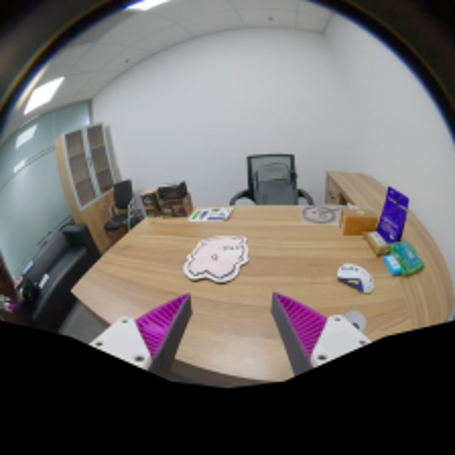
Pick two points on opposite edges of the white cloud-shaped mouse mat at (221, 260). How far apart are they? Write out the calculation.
Actual size ≈ 18.7 cm
Edge pixels: (187, 260), (246, 260)
Size in the image = 246 − 187 = 59 px
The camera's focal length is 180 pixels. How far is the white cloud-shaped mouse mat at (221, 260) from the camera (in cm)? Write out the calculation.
Distance from the camera = focal length × actual size ÷ size in the image = 180 × 18.7 ÷ 59 = 57.1 cm
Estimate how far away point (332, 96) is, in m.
1.162
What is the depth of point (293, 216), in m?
0.720
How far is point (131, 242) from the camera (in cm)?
73.0
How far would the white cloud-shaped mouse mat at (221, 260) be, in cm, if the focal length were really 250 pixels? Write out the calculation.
Distance from the camera = focal length × actual size ÷ size in the image = 250 × 18.7 ÷ 59 = 79.2 cm
